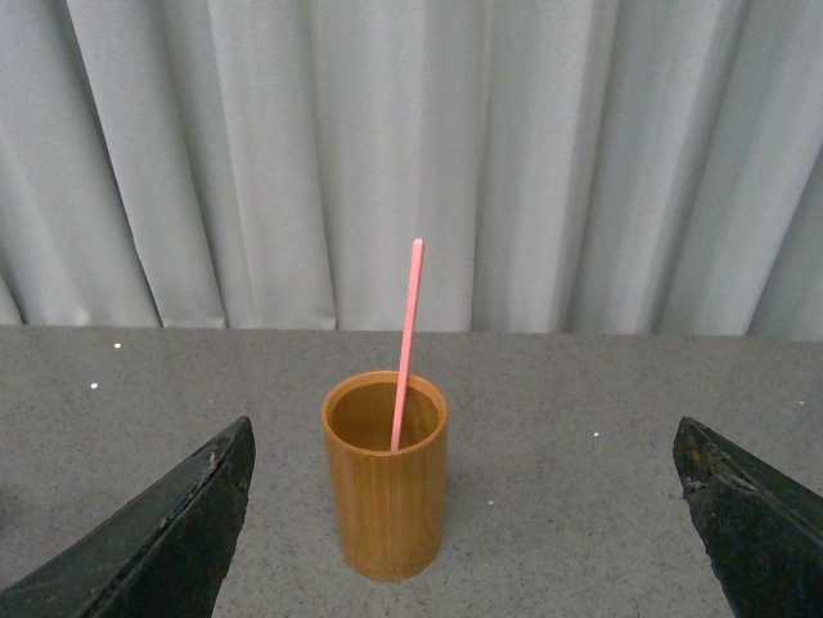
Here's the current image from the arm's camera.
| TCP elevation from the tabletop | 28.4 cm |
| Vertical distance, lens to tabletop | 35.5 cm |
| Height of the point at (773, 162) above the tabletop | 21.5 cm |
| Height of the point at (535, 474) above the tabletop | 0.0 cm |
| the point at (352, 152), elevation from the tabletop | 21.8 cm |
